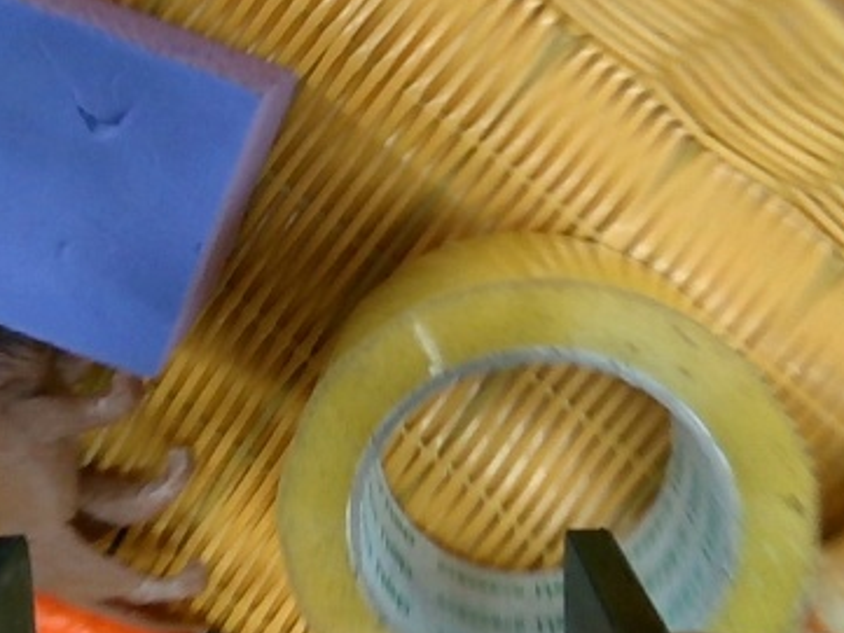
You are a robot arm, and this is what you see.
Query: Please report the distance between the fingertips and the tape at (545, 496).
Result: Distance from the fingertips to the tape at (545, 496): 87 mm.
